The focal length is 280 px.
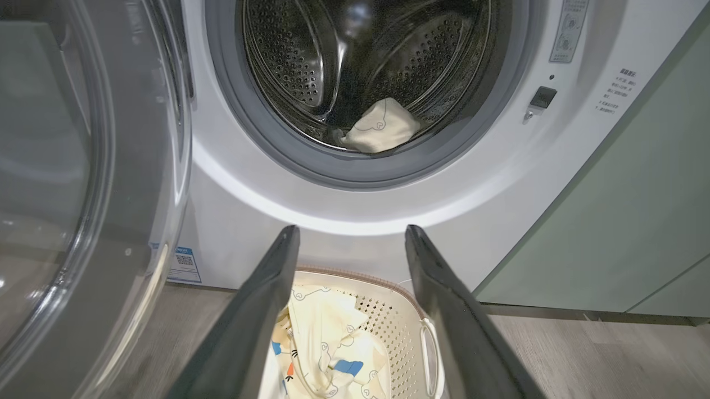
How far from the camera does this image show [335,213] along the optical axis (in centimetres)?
41.7

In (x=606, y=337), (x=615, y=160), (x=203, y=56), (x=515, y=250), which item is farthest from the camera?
(x=606, y=337)

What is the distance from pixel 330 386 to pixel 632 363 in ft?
2.39

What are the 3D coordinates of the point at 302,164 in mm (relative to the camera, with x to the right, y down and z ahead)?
(-72, -46, 370)

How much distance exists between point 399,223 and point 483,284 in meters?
0.24

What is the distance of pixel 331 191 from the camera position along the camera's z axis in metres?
0.39

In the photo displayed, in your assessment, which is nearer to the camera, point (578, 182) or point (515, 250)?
point (578, 182)

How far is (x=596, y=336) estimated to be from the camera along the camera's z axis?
0.66 meters

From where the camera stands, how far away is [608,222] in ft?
1.35

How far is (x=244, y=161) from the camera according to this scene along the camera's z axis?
0.36m

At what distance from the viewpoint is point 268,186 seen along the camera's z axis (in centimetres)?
38.3

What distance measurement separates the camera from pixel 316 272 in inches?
18.50

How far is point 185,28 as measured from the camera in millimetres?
253

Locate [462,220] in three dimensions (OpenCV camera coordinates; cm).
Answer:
(15.7, 3.2, 40.3)

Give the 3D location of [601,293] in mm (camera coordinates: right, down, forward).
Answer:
(517, 197, 562)

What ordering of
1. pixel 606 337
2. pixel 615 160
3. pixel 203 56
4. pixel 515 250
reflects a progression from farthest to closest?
1. pixel 606 337
2. pixel 515 250
3. pixel 615 160
4. pixel 203 56

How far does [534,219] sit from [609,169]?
0.11 meters

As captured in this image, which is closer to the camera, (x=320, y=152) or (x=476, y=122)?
(x=476, y=122)

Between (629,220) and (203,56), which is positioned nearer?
(203,56)

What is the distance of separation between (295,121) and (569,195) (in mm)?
397

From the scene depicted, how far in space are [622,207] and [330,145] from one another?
1.449 ft

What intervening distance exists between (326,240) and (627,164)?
0.42 m

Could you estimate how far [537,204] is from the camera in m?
0.39
